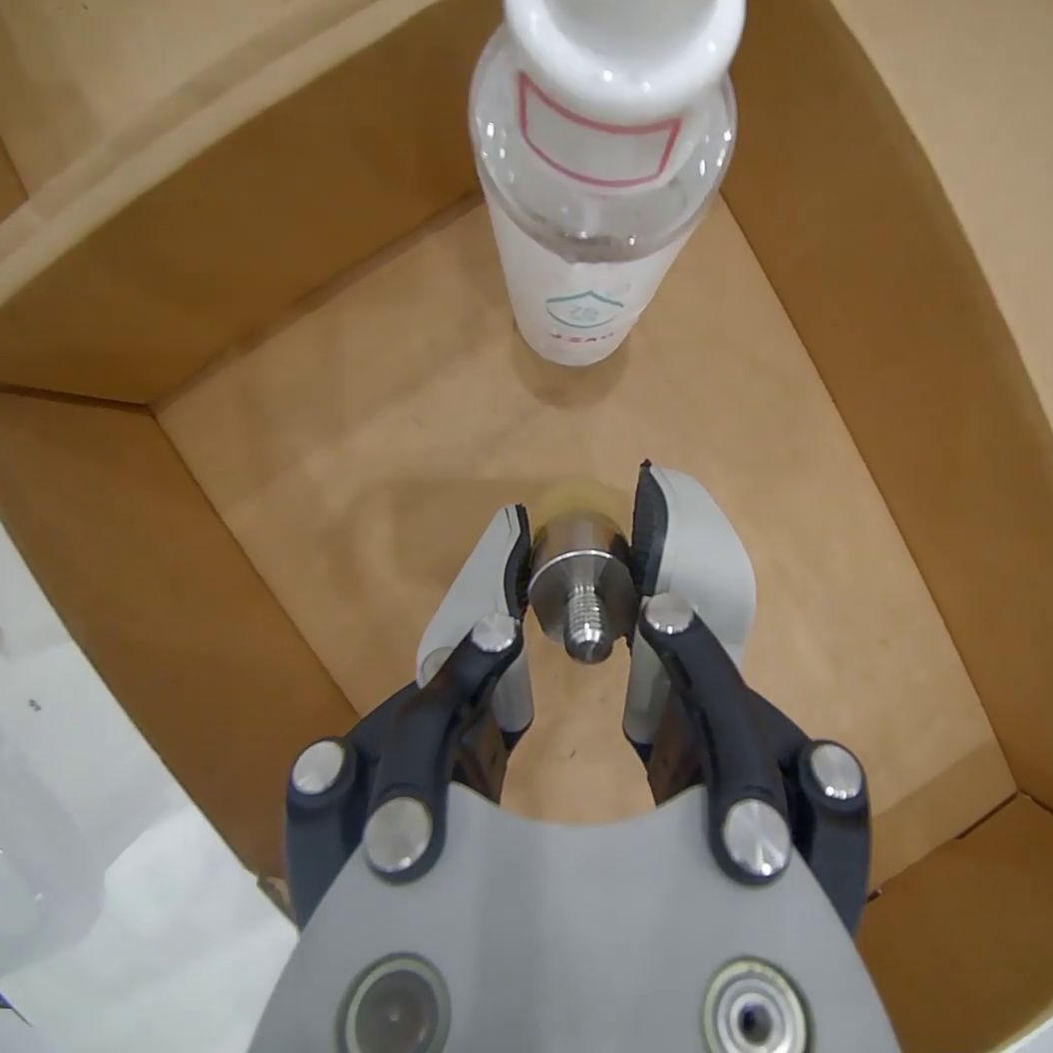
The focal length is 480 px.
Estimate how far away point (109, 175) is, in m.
0.090
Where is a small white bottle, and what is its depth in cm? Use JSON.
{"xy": [599, 108], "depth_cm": 5.0}
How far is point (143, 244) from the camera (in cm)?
10.3
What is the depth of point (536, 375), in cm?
16.4
